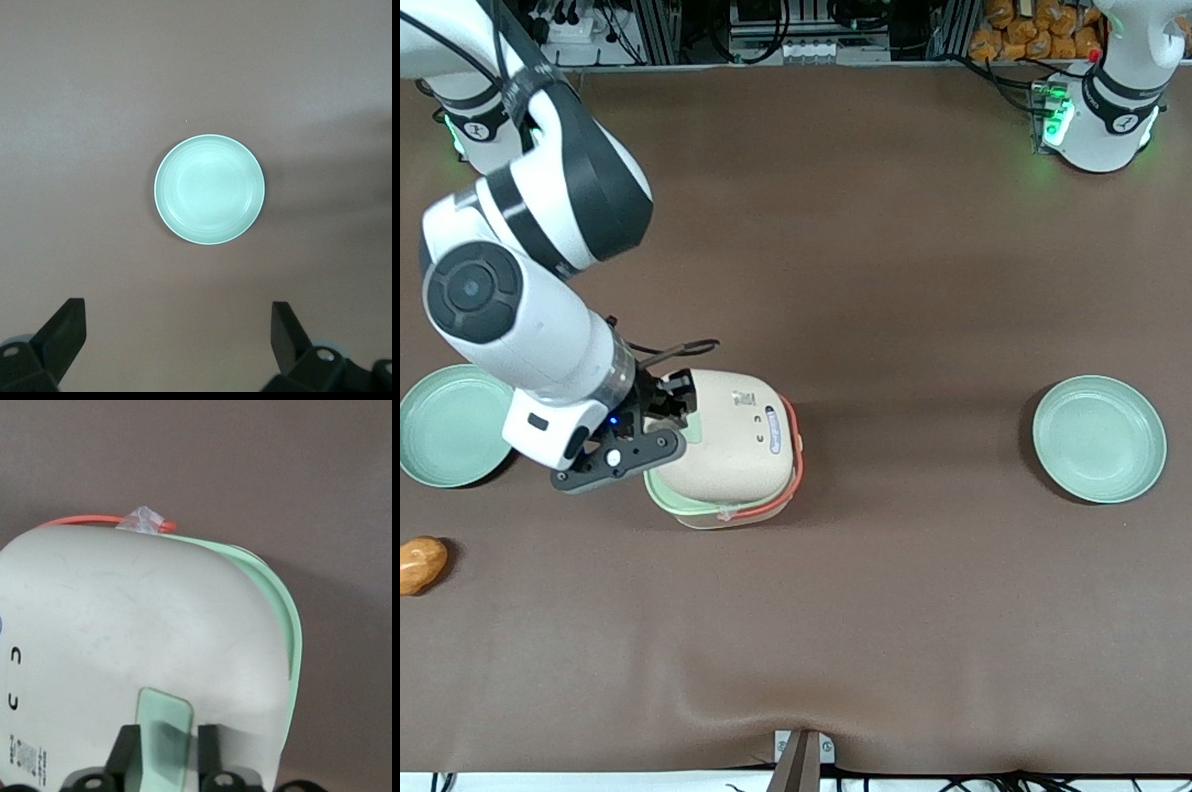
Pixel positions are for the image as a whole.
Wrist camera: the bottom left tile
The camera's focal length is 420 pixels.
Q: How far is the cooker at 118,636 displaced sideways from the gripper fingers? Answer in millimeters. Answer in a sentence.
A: The arm's lateral step to align the jaws with the cooker at 118,636 is 23mm to the left.
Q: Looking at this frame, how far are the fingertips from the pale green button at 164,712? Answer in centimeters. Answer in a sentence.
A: The Euclidean distance from the gripper fingertips to the pale green button at 164,712 is 0.9cm.
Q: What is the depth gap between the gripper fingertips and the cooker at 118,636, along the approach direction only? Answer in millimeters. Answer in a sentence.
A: Counting only the direction the gripper points, the cooker at 118,636 is ahead of the jaw tips by 17mm.
